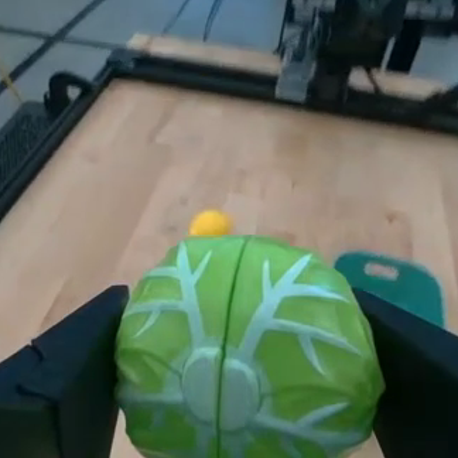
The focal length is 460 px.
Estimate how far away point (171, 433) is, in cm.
7.8
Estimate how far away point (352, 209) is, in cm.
58.5
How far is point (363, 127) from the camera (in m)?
0.71
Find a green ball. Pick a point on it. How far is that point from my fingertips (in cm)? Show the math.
Where the fingertips would meet: at (245, 313), depth: about 11.0 cm
Green ball: at (250, 385), depth: about 7.4 cm
Ahead = object depth - fingertip depth = 7.4 - 11.0 = -3.6 cm
Right of the fingertips: about -0.2 cm
Down from the fingertips: about 0.5 cm
Straight-line distance = sqrt(ahead^2 + right^2 + down^2) = sqrt((-3.6)^2 + (-0.2)^2 + 0.5^2) = 3.6 cm
